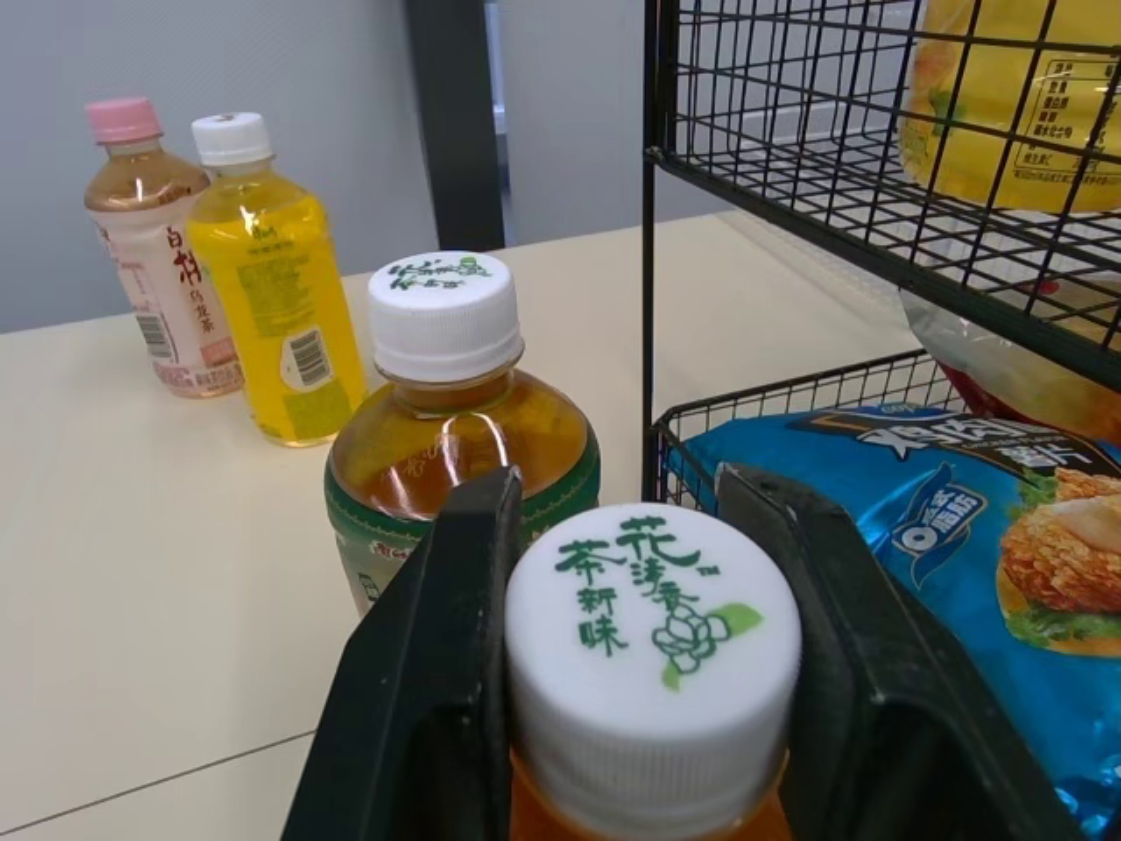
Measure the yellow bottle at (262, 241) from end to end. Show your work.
Actual size: about 15.4 cm
Edge pixels: (226, 113), (320, 444)
Apparent size = sqrt((320 - 226)^2 + (444 - 113)^2) = 344 px
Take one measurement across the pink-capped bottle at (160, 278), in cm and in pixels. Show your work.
Actual size: about 15.3 cm
Edge pixels: (131, 99), (180, 394)
Apparent size = sqrt((180 - 131)^2 + (394 - 99)^2) = 299 px
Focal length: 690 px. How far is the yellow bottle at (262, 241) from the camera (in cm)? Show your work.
Distance = focal length * actual size / apparent size = 690 * 15.4 / 344 = 30.9 cm
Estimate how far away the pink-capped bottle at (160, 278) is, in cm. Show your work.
Distance = focal length * actual size / apparent size = 690 * 15.3 / 299 = 35.3 cm
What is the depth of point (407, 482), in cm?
13.9
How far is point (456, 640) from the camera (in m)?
0.061
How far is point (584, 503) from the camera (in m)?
0.149
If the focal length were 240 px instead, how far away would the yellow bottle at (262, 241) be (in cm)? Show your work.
Distance = focal length * actual size / apparent size = 240 * 15.4 / 344 = 10.7 cm
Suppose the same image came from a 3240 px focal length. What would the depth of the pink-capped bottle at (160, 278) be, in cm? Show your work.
Distance = focal length * actual size / apparent size = 3240 * 15.3 / 299 = 165.8 cm
